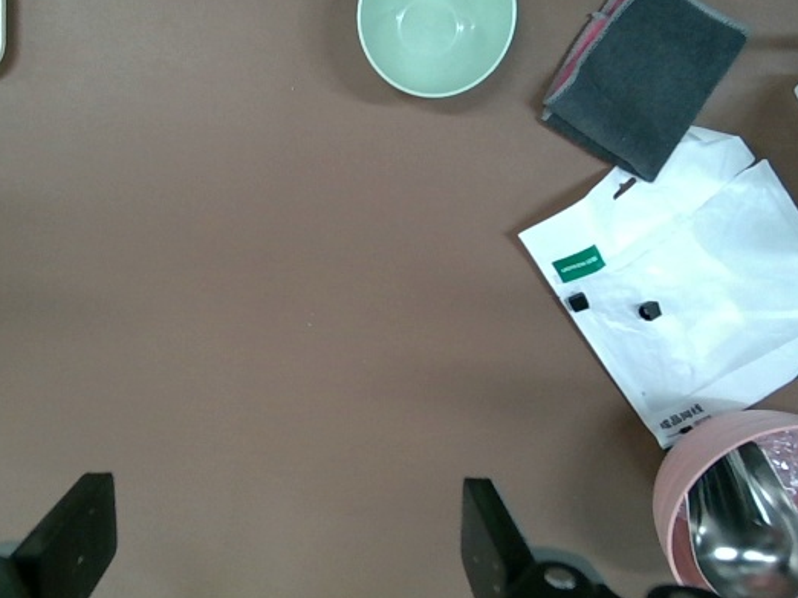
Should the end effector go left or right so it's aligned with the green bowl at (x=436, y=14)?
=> Aligning the TCP with the green bowl at (x=436, y=14) requires a shift to the right.
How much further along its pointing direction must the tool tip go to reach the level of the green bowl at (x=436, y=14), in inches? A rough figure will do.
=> Moving straight along its axis, the tool tip reaches the level of the green bowl at (x=436, y=14) after 14 in.
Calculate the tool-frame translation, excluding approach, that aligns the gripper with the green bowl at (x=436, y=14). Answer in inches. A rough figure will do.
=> Aligning the claw with the green bowl at (x=436, y=14) in the tool frame takes 4 in to the right and 9 in up.
